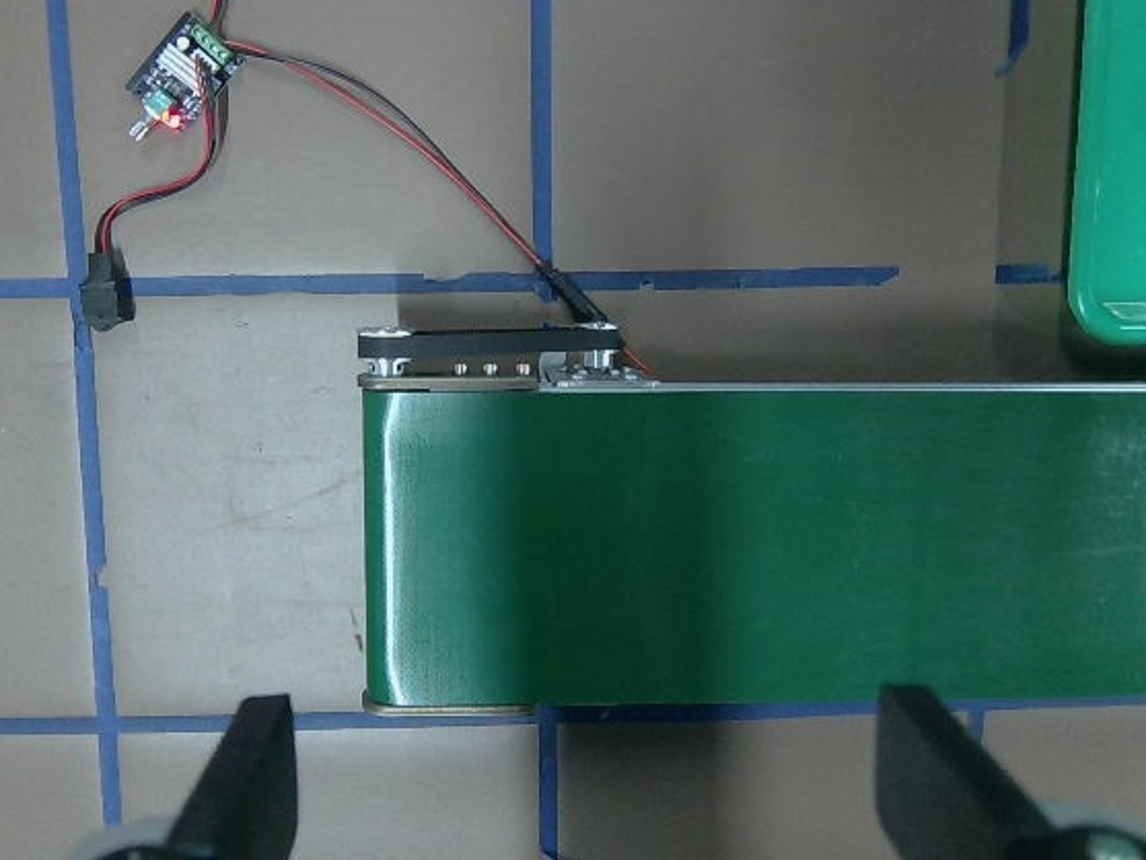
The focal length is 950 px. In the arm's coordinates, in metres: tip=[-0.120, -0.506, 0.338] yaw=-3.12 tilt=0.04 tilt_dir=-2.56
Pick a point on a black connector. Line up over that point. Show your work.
Black connector: pixel (108, 289)
Going straight down, the gripper lands at: (514, 444)
Error right in the picture ≈ -0.198 m
Error up in the picture ≈ 0.073 m
Picture right, in the arm's axes = (cos(yaw), sin(yaw)) = (cos(-3.12), sin(-3.12)) = (-1.000, -0.022)
Picture up, in the arm's axes = (-sin(yaw), cos(yaw)) = (0.022, -1.000)
Move = error right * picture right + error up * picture up = -0.198 * (-1.000, -0.022) + 0.073 * (0.022, -1.000) = (0.200, -0.069) m
Target = tip + move = (-0.120, -0.506) + (0.200, -0.069) = (0.080, -0.575) m
Length of the move = sqrt(0.200^2 + (-0.069)^2) = 0.212 m
Lined up already (within 0.02 m)? 0.212 >= 0.02, so no
